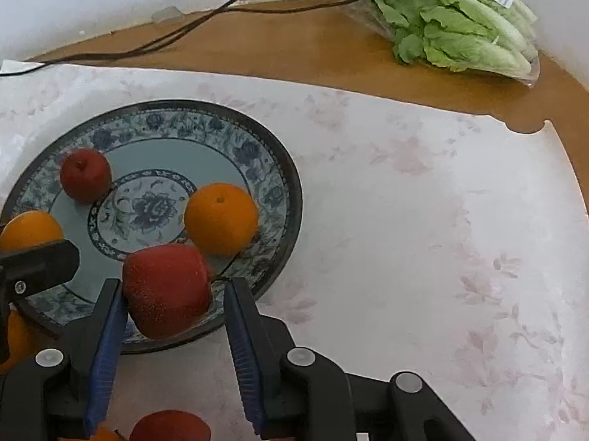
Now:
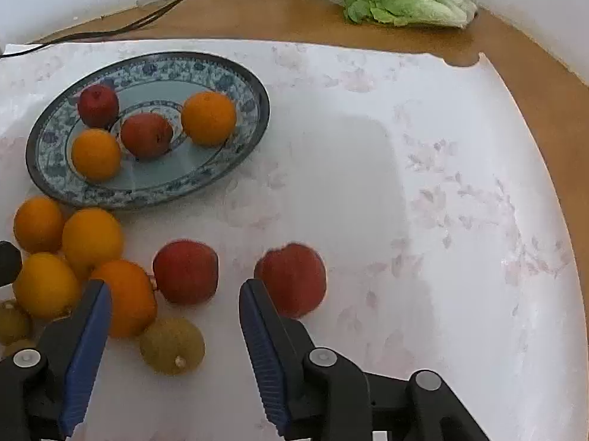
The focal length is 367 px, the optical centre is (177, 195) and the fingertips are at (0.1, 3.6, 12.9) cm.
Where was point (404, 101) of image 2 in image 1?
[463, 186]
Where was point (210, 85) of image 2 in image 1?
[229, 153]
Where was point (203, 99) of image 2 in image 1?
[214, 200]
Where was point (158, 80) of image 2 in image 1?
[165, 137]
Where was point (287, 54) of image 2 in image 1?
[326, 107]
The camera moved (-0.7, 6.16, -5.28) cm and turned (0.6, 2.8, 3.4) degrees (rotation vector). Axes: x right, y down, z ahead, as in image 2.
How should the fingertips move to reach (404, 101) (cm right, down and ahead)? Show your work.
Same point in image 1: (463, 186)
Lens distortion: too large to triangulate
Estimated depth ~ 24.1 cm
Right of the camera ~ 17.9 cm
Down from the camera ~ -7.4 cm
Offset = (right, down, depth) - fingertips = (17.9, -7.4, 24.1) - (0.1, 3.6, 12.9) = (17.8, -11.0, 11.2) cm
Would the fingertips close on that exact spot? no
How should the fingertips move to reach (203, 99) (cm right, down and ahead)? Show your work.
Same point in image 1: (214, 200)
Lens distortion: small
With the camera's turn undone = (214, 200) rotated by (-0.6, -2.8, -3.4) degrees = (196, 202)
Shift in y = 202 - 99 = 103 px
Pixels from centre = 202 - 195 = 7 px
Depth = (focal length * move down - pixels from centre * move ahead) / shift = (367 * 6.16 - 7 * (-5.28)) / 103 = (2260.72 - (-36.96)) / 103 = 2297.68 / 103 = 22.3 cm
Right of the camera = (x - centre x) * depth / focal length = (203 - 177) * 22.3 / 367 = 1.6 cm
Down from the camera = (y - centre y) * depth / focal length = (99 - 195) * 22.3 / 367 = -5.8 cm
Offset = (right, down, depth) - fingertips = (1.6, -5.8, 22.3) - (0.1, 3.6, 12.9) = (1.5, -9.4, 9.4) cm
Would the fingertips close on that exact spot? no
